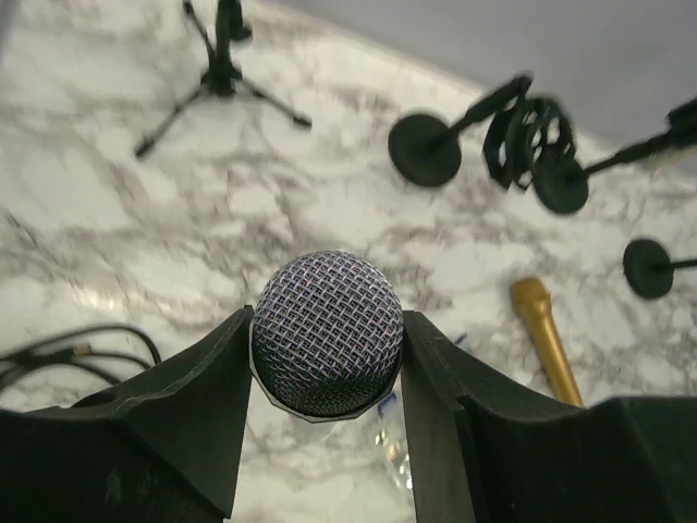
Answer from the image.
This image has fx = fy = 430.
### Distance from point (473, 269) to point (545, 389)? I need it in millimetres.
206

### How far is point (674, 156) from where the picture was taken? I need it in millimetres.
546

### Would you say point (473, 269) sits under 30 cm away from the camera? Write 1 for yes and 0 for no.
0

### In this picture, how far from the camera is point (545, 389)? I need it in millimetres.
613

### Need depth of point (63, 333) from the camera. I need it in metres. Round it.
0.40

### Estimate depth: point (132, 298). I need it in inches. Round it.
17

